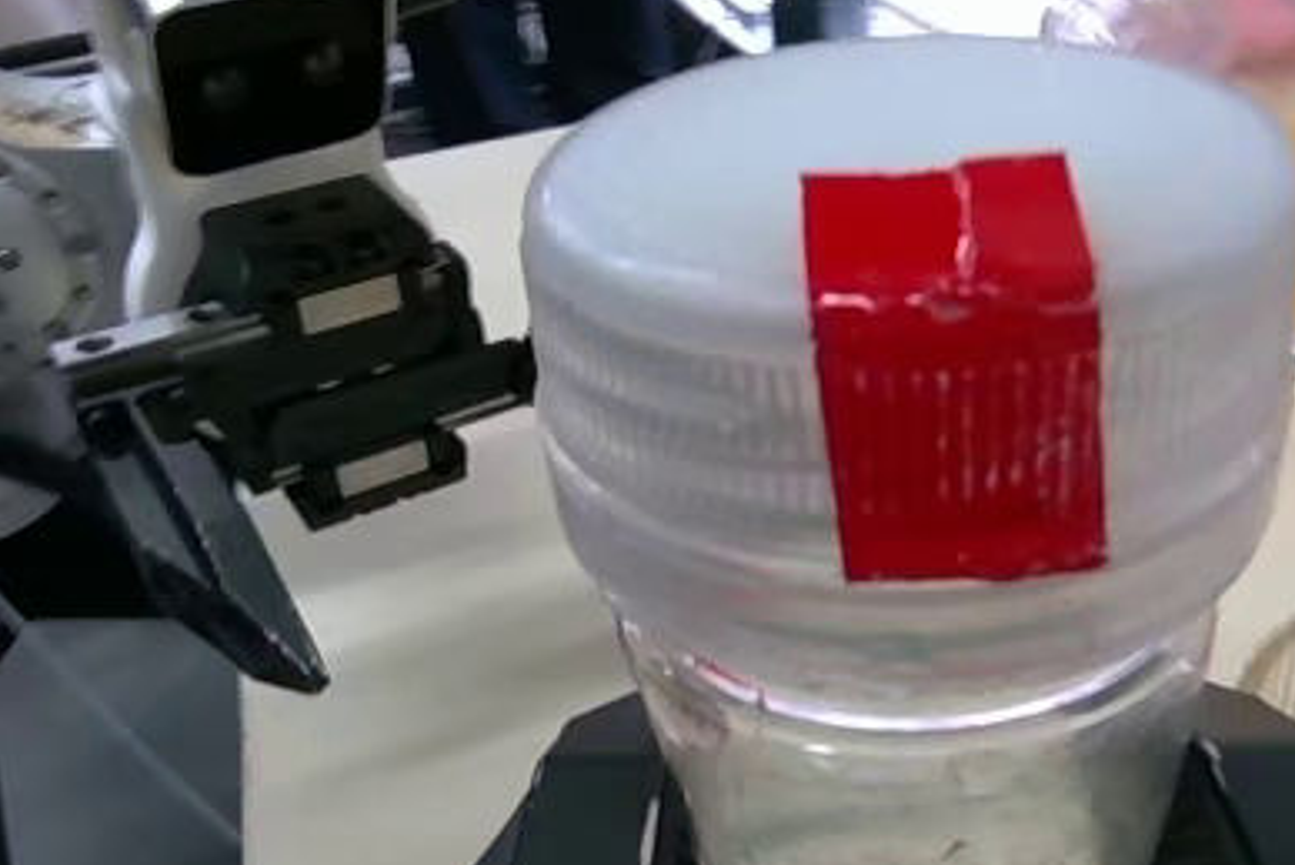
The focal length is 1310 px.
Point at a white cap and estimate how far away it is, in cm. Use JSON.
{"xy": [679, 318], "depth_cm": 5.7}
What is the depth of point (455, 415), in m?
0.27
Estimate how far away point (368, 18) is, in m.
0.22
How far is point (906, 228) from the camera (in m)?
0.06
